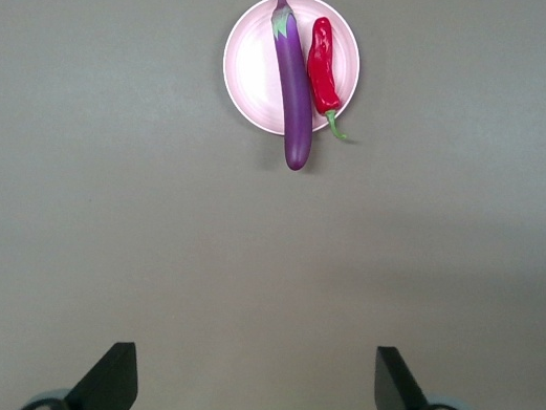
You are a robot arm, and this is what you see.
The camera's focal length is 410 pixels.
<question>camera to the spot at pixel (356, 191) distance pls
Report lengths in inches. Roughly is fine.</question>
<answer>It's 25 inches away.</answer>
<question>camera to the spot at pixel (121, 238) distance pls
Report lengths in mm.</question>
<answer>Roughly 667 millimeters from the viewpoint.</answer>
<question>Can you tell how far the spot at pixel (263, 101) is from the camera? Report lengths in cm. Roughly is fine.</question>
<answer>Depth: 62 centimeters.</answer>
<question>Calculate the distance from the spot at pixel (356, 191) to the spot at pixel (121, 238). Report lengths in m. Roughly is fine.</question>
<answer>approx 0.39 meters</answer>
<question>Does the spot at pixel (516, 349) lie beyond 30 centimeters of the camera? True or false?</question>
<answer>True.</answer>
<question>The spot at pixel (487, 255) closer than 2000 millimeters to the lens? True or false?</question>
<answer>True.</answer>
